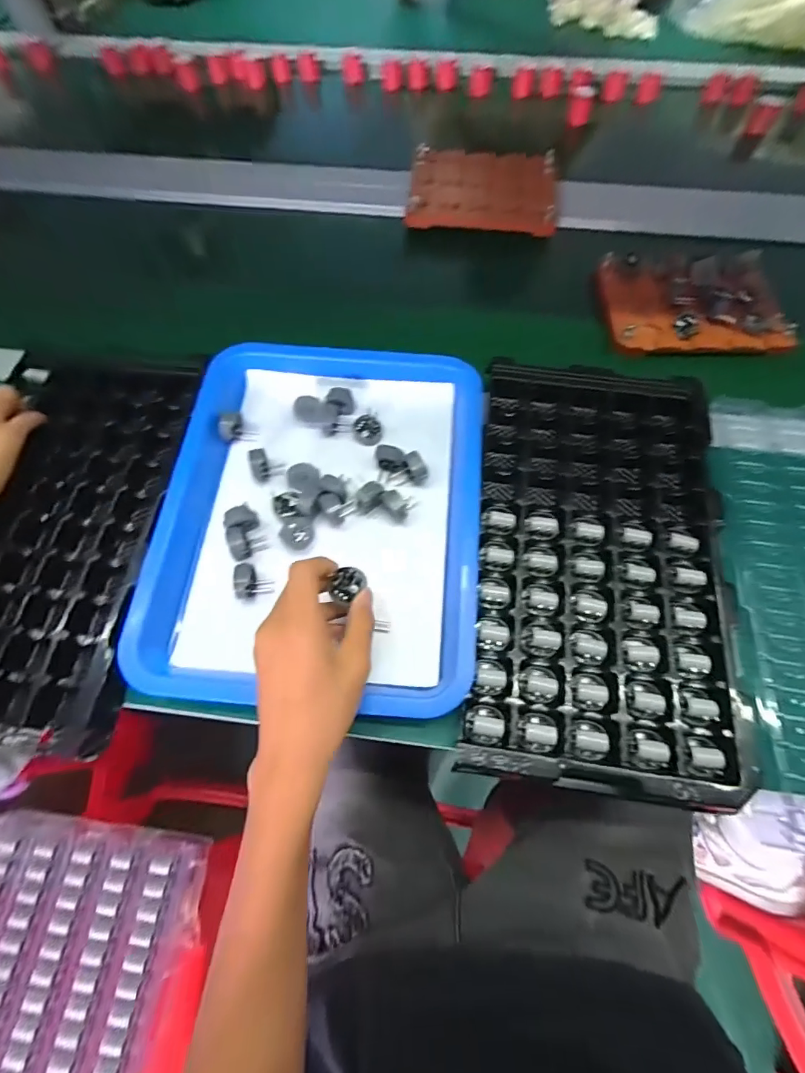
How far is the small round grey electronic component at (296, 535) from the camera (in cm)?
40.3
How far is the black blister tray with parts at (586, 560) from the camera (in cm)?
38.2
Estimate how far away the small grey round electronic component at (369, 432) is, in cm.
44.5
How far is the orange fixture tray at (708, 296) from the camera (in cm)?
52.4
